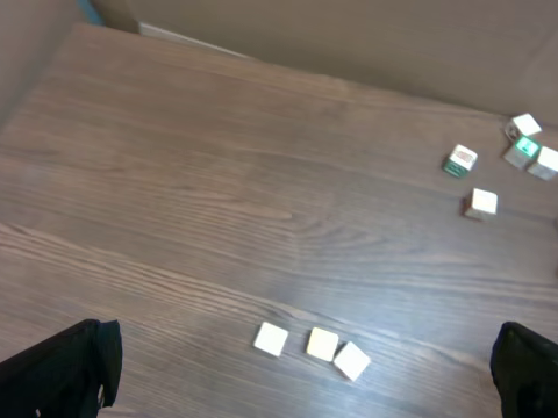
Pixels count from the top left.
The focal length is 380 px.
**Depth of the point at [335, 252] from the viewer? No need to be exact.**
Depth: 50 centimeters.

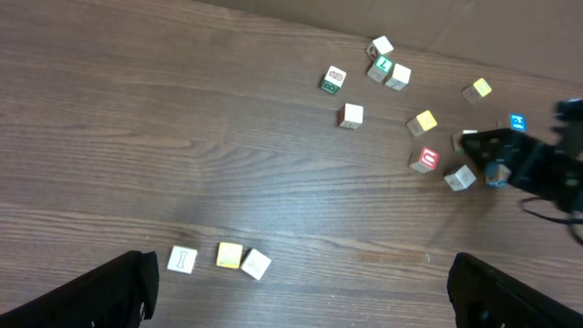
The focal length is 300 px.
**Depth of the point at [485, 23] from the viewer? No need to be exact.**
Depth: 50 centimeters.

